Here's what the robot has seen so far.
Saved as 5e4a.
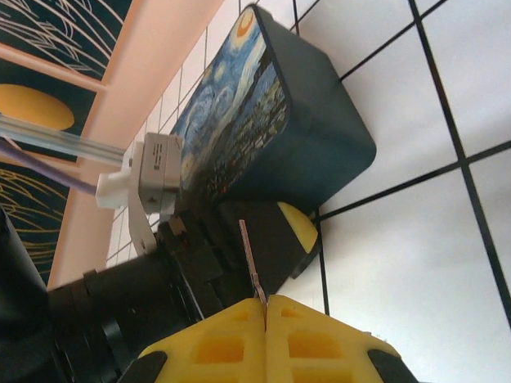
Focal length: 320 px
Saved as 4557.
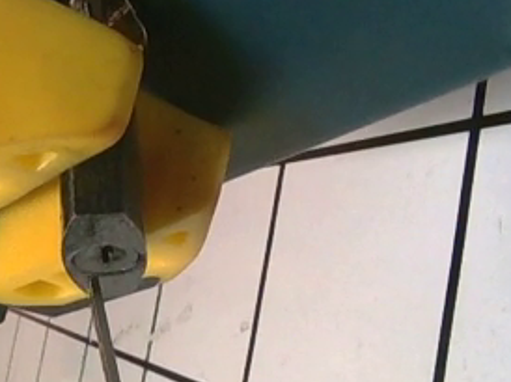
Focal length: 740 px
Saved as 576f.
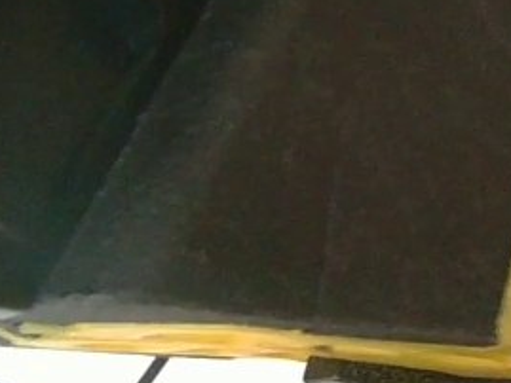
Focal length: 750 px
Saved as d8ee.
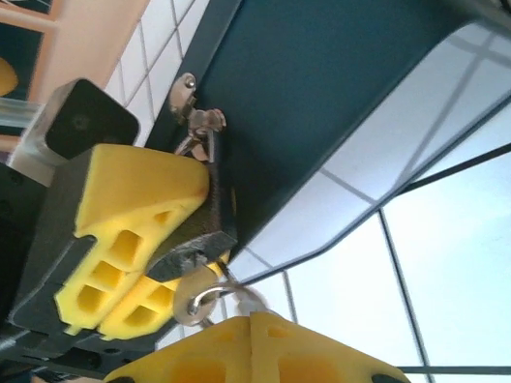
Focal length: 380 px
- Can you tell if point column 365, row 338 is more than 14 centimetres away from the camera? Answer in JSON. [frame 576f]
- {"answer": false}
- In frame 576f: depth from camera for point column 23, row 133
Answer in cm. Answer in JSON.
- {"answer_cm": 5.6}
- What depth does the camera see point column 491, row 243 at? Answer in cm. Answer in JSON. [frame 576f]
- {"answer_cm": 6.5}
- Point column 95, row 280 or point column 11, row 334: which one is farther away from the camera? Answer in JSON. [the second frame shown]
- {"answer": "point column 11, row 334"}
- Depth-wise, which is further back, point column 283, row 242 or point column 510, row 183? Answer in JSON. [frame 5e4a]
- {"answer": "point column 283, row 242"}
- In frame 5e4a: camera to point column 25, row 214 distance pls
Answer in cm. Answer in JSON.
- {"answer_cm": 78.8}
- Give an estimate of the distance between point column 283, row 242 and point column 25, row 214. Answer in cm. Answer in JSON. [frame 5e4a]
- {"answer_cm": 83.8}
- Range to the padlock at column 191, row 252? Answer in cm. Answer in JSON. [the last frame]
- {"answer_cm": 10.9}
